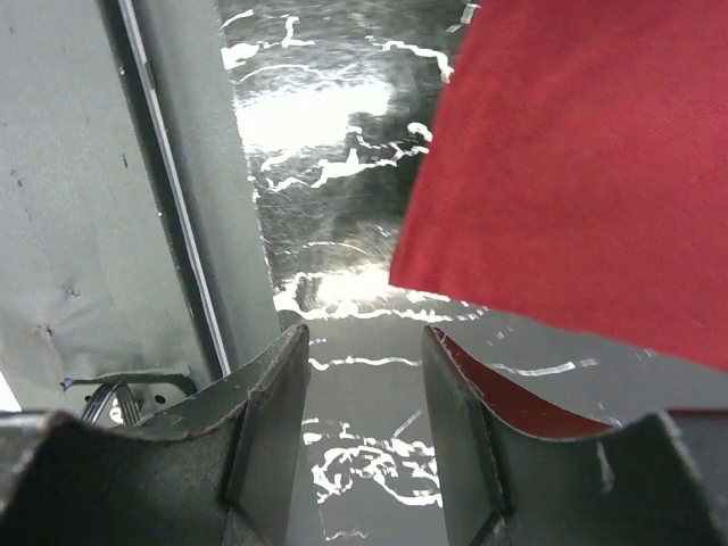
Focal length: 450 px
the maroon fabric at (570,204) less than 2 inches from the end effector fingertips
Answer yes or no.
Answer:
no
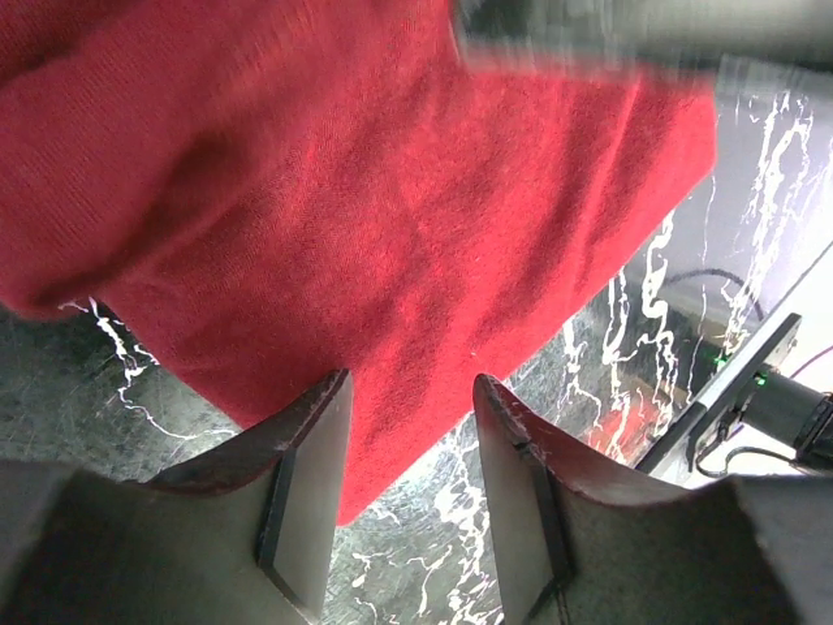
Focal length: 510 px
the cloth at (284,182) less than 1.4 inches from the end effector fingertips
Answer yes or no.
Answer:
no
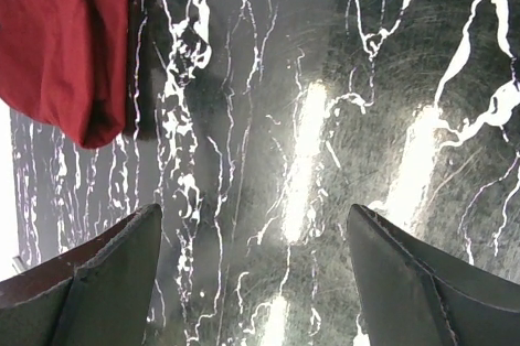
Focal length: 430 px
the maroon fabric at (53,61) less than 30 inches from the end effector fingertips
Answer yes or no.
Answer:
yes
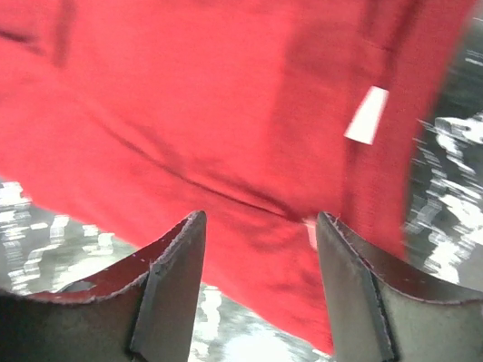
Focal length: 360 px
the maroon fabric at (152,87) less than 10 inches from the end effector fingertips
Answer yes or no.
Answer:
yes
